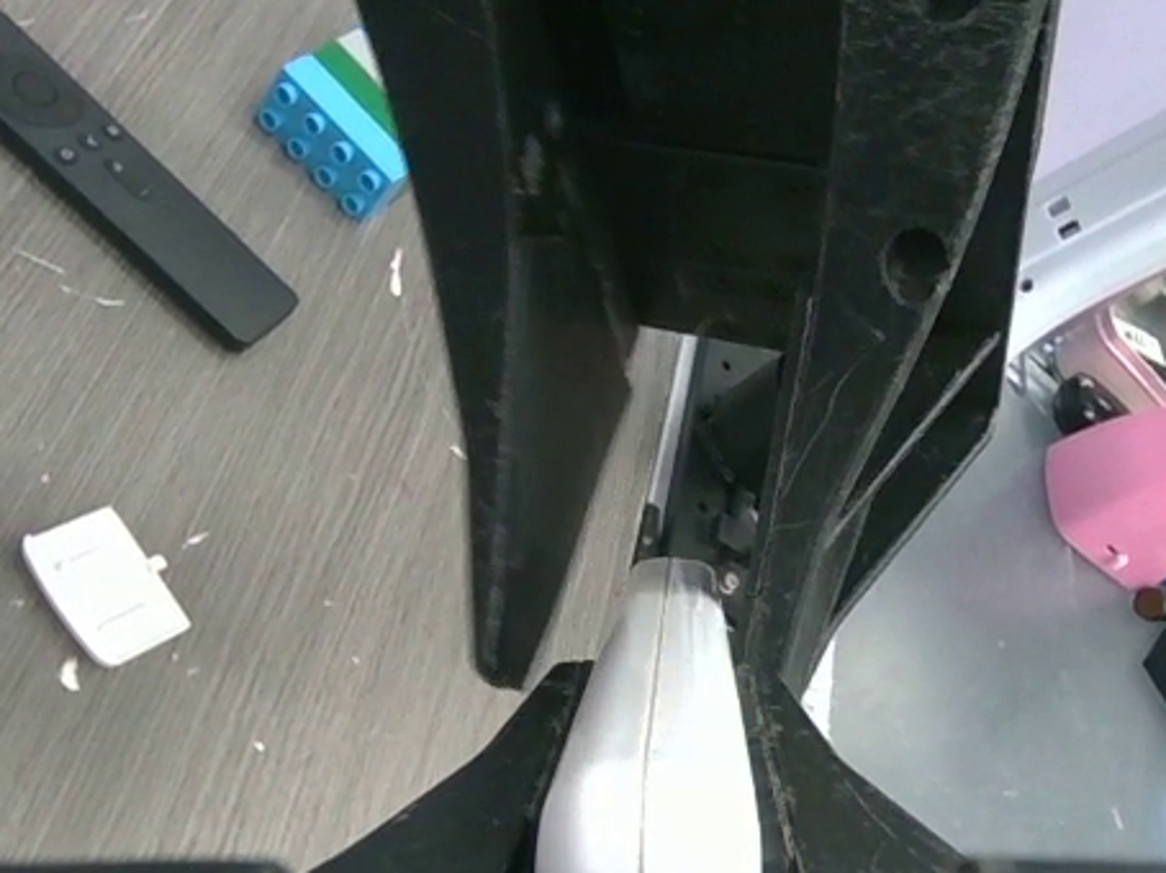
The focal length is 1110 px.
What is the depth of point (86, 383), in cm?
38.5
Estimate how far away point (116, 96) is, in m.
0.441
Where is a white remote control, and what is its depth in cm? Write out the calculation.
Position in the image: (106, 589)
Opposite edges: (75, 521), (141, 654)
Size in the image = √((141 - 75)² + (654 - 521)²) = 148 px
Real size ≈ 4.9 cm
Depth = focal length · real size / size in the image = 1110 · 4.9 / 148 = 36.8 cm
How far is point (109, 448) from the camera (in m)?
0.381
